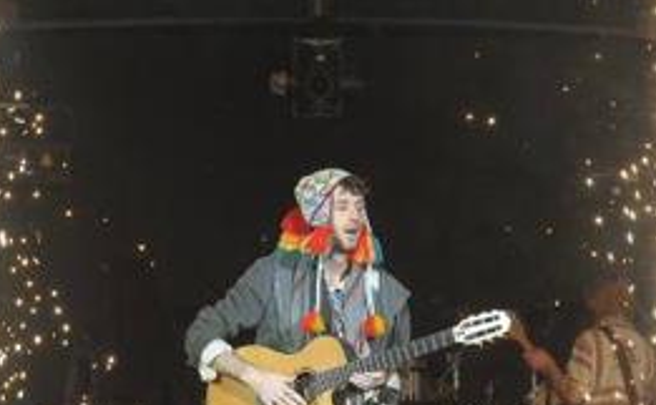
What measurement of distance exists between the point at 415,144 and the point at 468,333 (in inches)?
510

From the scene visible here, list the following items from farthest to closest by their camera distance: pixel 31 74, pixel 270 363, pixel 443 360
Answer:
pixel 31 74
pixel 443 360
pixel 270 363

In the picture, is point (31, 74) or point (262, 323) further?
point (31, 74)

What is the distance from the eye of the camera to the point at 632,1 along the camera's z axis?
23.1 metres

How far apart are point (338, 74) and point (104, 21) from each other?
1.78 meters

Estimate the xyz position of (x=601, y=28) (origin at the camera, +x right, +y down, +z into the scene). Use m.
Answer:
(2.13, -1.35, 21.28)

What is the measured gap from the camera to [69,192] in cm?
2486

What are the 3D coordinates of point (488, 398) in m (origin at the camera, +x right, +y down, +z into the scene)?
(1.21, 1.48, 20.57)

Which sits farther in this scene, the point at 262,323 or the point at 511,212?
the point at 511,212

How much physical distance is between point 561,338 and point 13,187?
4619 mm

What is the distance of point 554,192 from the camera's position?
2458cm

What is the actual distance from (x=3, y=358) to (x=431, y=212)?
4.17m

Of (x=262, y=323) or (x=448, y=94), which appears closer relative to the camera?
(x=262, y=323)

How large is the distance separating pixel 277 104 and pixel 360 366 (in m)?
13.6

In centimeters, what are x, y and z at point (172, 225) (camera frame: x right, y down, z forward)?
(-143, 21, 2498)

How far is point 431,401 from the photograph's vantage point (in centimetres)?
1946

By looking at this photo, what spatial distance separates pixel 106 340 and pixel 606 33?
18.0 ft

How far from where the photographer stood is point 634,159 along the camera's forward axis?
78.1 feet

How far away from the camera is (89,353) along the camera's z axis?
2308 cm

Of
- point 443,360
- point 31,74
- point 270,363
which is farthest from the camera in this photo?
point 31,74

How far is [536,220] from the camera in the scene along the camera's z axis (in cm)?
2453

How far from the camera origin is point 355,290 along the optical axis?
12.2 metres

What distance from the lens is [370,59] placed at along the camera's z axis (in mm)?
25443
